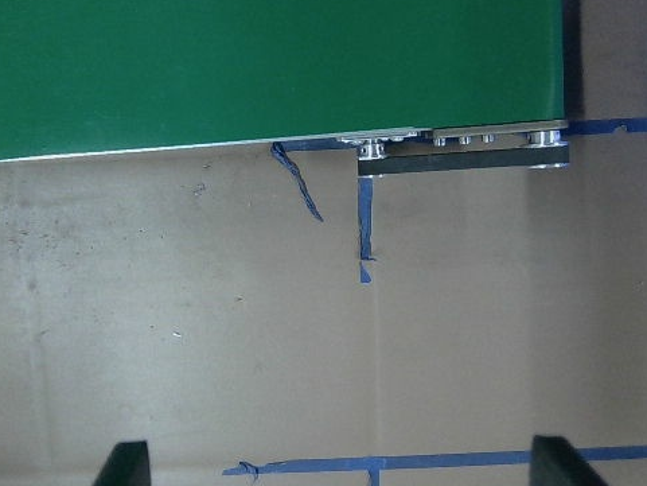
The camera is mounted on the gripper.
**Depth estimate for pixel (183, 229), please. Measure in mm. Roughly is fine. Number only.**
445

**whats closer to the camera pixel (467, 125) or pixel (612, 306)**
pixel (467, 125)

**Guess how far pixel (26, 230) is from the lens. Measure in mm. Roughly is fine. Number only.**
442

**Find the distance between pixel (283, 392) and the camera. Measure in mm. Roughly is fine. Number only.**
466

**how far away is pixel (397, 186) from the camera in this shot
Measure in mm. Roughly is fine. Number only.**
444

